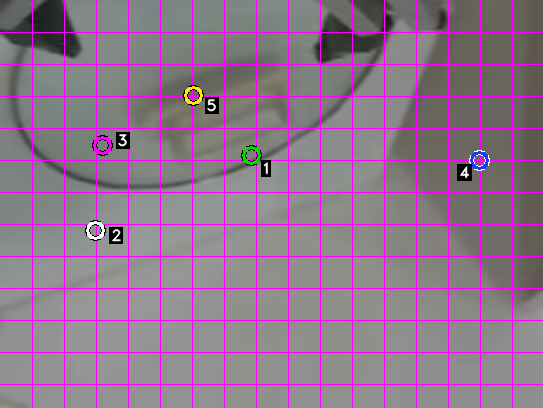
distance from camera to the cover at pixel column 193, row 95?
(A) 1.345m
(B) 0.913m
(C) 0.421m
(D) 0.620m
C

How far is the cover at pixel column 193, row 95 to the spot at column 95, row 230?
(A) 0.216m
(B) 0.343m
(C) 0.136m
A

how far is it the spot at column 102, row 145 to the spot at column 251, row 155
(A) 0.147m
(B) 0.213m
A

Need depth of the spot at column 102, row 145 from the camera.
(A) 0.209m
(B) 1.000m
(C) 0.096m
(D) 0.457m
D

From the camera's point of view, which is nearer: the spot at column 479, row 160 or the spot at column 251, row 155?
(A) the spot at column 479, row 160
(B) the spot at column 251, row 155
B

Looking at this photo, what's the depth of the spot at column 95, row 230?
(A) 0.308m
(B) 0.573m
B

